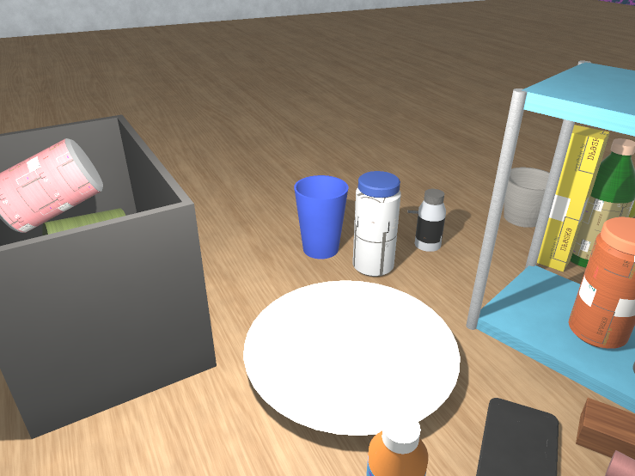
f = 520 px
> Can you see whether the cup at x=523, y=198 or the jar at x=617, y=281 is farther from the camera?
1) the jar 2) the cup
2
> Quick one: depth of the bottle at x=430, y=221?
1) 0.17 m 2) 0.37 m 3) 0.81 m 4) 1.73 m
3
> The spot at x=253, y=264 vs the spot at x=399, y=137, which is nearer the lens?
1) the spot at x=253, y=264 2) the spot at x=399, y=137
1
> Any idea how far the bottle at x=430, y=221 is from the spot at x=399, y=137?
1) 0.76 m 2) 0.50 m
2
> Quick one: depth of the spot at x=292, y=186?
1) 1.53 m 2) 1.03 m
2
> Can you measure the cup at x=523, y=198 to the spot at x=300, y=59?
1) 0.59 m 2) 1.26 m
2
> In three-dimensional space, how far apart are the spot at x=253, y=264 and the jar at x=617, y=281?
1) 0.99 m 2) 0.49 m
2
